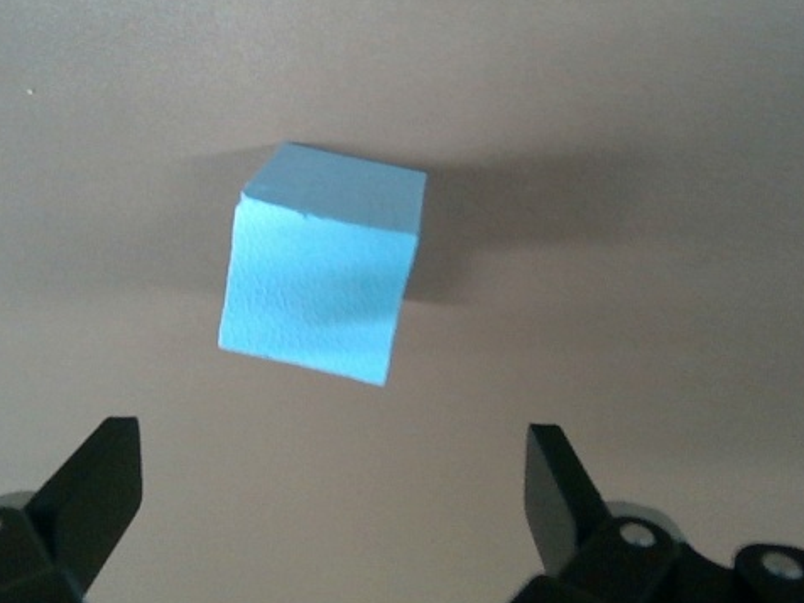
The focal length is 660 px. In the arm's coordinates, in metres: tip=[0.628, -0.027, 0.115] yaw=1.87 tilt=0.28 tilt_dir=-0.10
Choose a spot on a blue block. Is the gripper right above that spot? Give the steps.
Blue block: at (325, 282)
Spot straight below the gripper: (363, 339)
Gap right in the picture: about -0.012 m
Gap up in the picture: about 0.021 m
Picture right, in the arm's axes = (cos(yaw), sin(yaw)) = (cos(1.87), sin(1.87)) = (-0.295, 0.956)
Picture up, in the arm's axes = (-sin(yaw), cos(yaw)) = (-0.956, -0.295)
Move = gap right * picture right + gap up * picture up = -0.012 * (-0.295, 0.956) + 0.021 * (-0.956, -0.295) = (-0.017, -0.018) m
Goal = tip + move = (0.628, -0.027) + (-0.017, -0.018) = (0.611, -0.045) m
Length of the move = sqrt((-0.017)^2 + (-0.018)^2) = 0.025 m
Lined up (within 0.02 m)? 0.025 >= 0.02, so no
